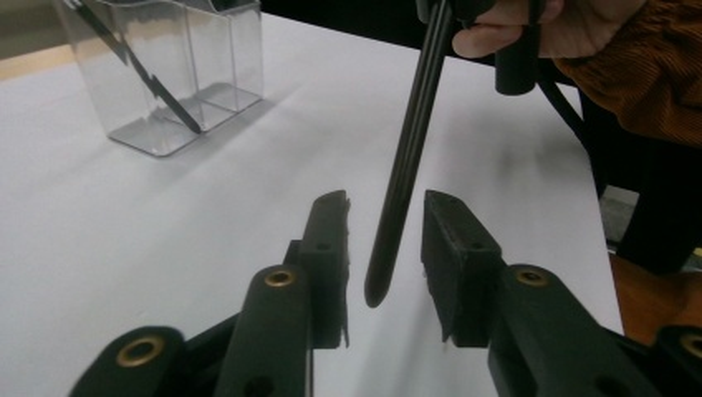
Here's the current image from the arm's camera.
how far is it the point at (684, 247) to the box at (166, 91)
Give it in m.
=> 0.544 metres
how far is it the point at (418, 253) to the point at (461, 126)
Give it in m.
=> 0.182 metres
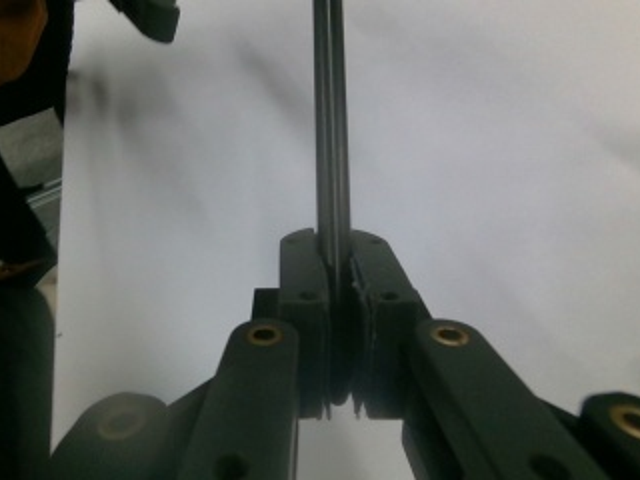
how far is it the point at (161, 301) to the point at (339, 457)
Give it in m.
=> 0.106 metres
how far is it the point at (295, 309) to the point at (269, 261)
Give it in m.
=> 0.132 metres
